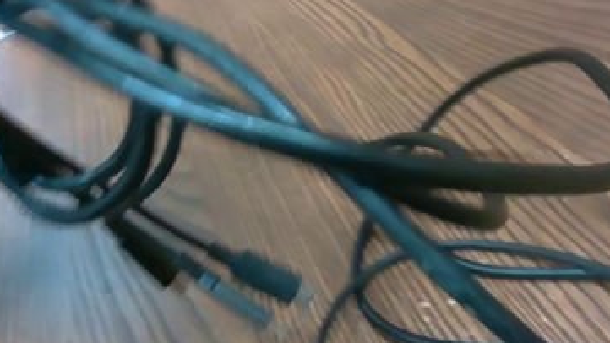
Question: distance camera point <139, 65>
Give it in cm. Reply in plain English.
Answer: The estimated depth of point <139, 65> from the camera is 10.2 cm.

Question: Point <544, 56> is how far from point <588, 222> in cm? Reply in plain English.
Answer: The actual distance between point <588, 222> and point <544, 56> is close to 11.4 cm.

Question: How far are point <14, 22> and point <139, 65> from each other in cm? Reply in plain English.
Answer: Taking depth into account, point <14, 22> and point <139, 65> are 3.4 cm apart.

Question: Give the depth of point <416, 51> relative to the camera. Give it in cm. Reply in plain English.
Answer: The distance between the lens and point <416, 51> is 35.2 cm.

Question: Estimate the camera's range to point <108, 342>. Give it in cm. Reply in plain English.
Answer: The distance between the lens and point <108, 342> is 26.6 cm.

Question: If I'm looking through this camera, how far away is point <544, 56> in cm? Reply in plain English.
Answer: From the lens, point <544, 56> is about 29.8 cm away.

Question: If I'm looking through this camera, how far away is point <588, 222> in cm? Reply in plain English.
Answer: The distance from the camera to point <588, 222> is 21.9 cm.

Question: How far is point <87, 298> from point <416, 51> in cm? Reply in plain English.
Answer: Between point <87, 298> and point <416, 51>, the distance is 24.5 cm.

